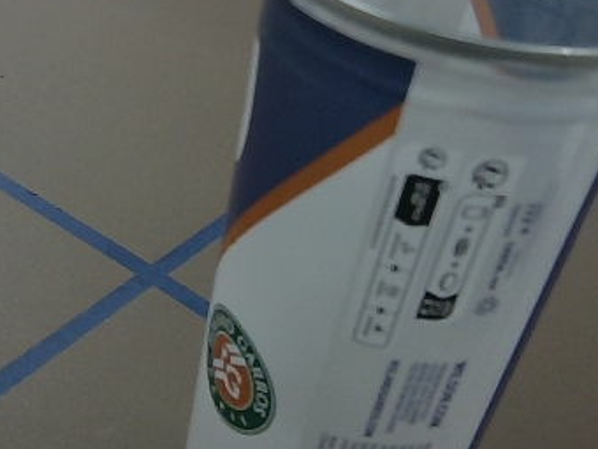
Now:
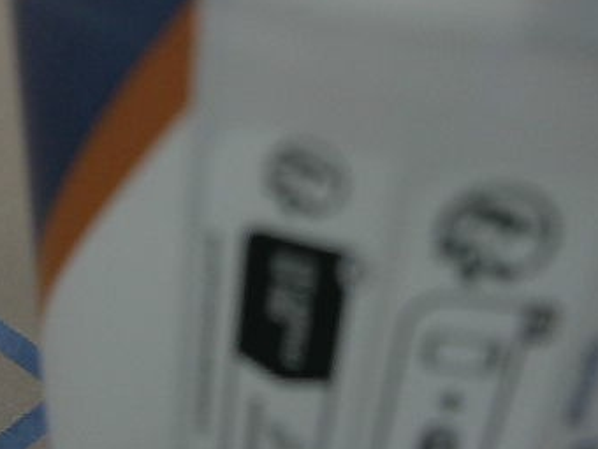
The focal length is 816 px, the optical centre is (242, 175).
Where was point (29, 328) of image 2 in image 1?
[110, 232]
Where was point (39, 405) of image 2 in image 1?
[125, 282]
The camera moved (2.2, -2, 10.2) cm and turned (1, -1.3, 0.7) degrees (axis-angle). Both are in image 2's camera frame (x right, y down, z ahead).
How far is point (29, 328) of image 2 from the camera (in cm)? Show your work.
Match in image 1: (110, 232)
Lens distortion: small
Without the rotation = (110, 232) rotated by (-1, 1.3, -0.7) degrees = (130, 248)
Parallax in x = 130 - 29 = 101 px
Pixels from centre = 130 - 242 = -112 px
Depth = (focal length × move right - pixels from centre × move ahead) / parallax = (816 × 2.2 - (-112) × 10.2) / 101 = (1795.2 - (-1142.4)) / 101 = 2937.6 / 101 = 29.1 cm
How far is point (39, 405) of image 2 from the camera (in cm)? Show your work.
Match in image 1: (125, 282)
Lens distortion: small
Without the rotation = (125, 282) rotated by (-1, 1.3, -0.7) degrees = (145, 297)
Parallax in y = 297 - 405 = -108 px
Pixels from centre = 297 - 175 = 122 px
Depth = (focal length × move down - pixels from centre × move ahead) / parallax = (816 × (-2) - 122 × 10.2) / (-108) = (-1632 - 1244.4) / (-108) = -2876.4 / (-108) = 26.6 cm
